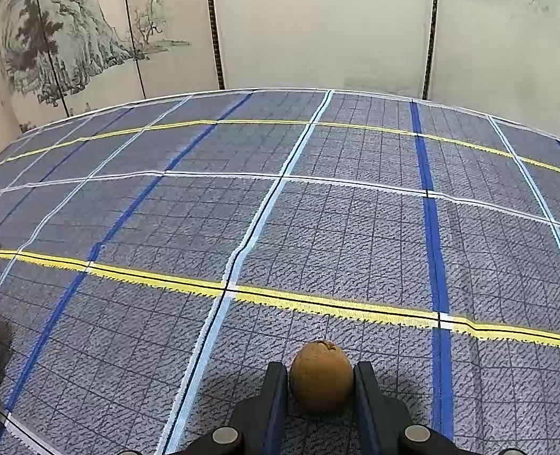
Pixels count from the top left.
Work out how far the small brown fruit is from the camera's viewpoint. Measure in cm. Write 'n/a' for anything that's not in the picture.
About 10.0 centimeters.

Where in the image can you see a blue-grey plaid cloth? Write 'n/a' for anything that's not in the picture.
372,226

